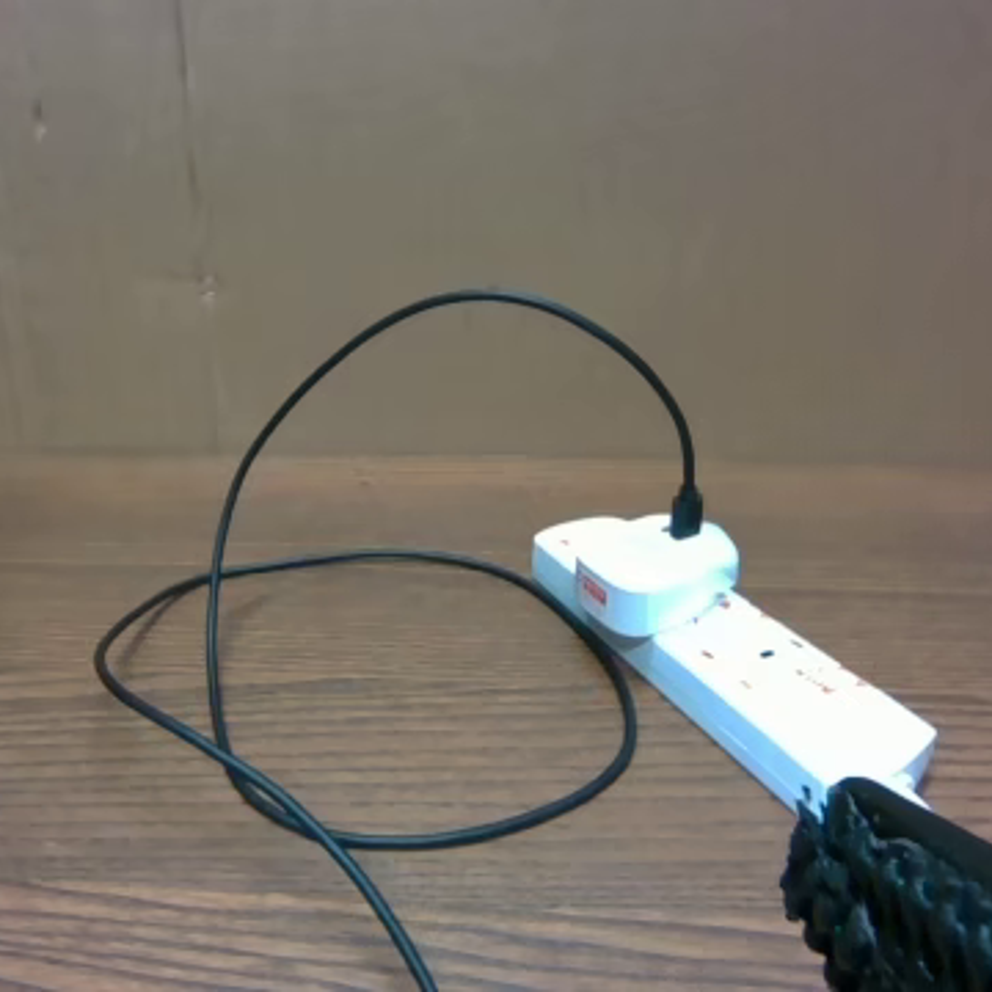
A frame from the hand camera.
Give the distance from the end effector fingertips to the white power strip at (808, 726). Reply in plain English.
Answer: Approximately 11.4 inches.
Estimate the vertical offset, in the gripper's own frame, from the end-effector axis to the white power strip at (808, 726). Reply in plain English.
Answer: Shift 5.8 inches down.
